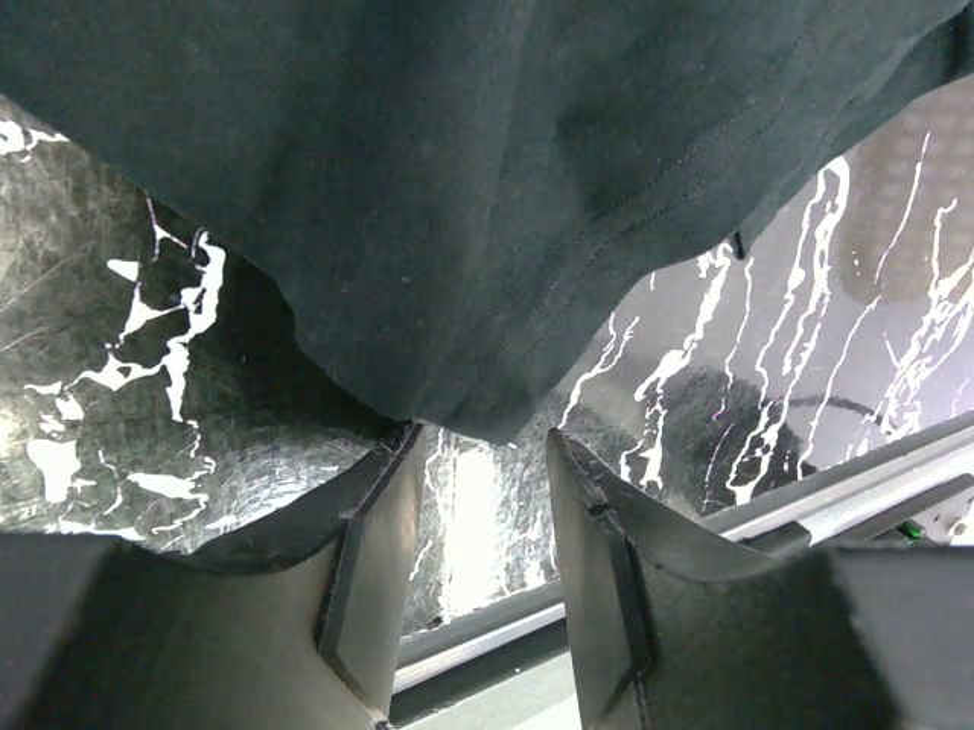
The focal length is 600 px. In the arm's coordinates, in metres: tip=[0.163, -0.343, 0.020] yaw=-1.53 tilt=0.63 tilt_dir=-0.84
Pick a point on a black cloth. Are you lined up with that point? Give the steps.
Black cloth: at (454, 175)
Where the gripper would land, going straight down: (464, 429)
Offset right in the image ≈ -0.006 m
Offset up in the image ≈ 0.066 m
Image right, in the arm's axes = (cos(yaw), sin(yaw)) = (cos(-1.53), sin(-1.53)) = (0.041, -0.999)
Image up, in the arm's axes = (-sin(yaw), cos(yaw)) = (0.999, 0.041)
Move = offset right × image right + offset up × image up = -0.006 × (0.041, -0.999) + 0.066 × (0.999, 0.041) = (0.066, 0.009) m
Goal = tip + move = (0.163, -0.343) + (0.066, 0.009) = (0.229, -0.334) m
Distance to move = √(0.066² + 0.009²) = 0.067 m
Lined up (within 0.02 m)? 0.067 ≥ 0.02, so no
